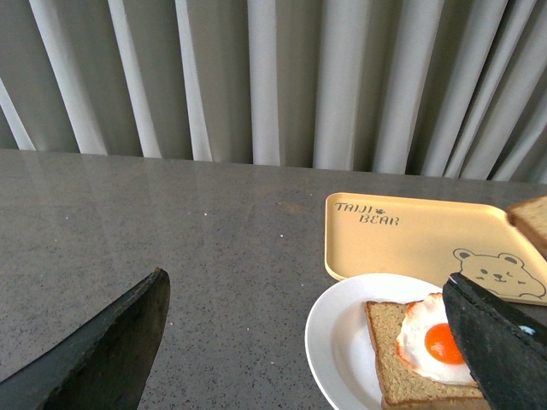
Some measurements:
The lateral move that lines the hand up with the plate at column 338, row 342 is 5.8 cm right.
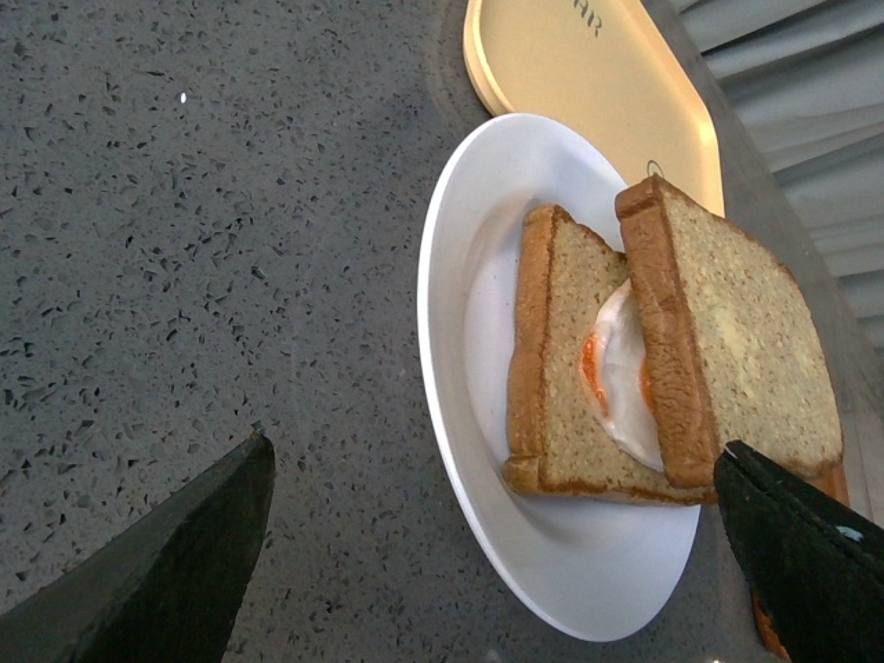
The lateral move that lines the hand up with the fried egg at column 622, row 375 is 6.1 cm right.
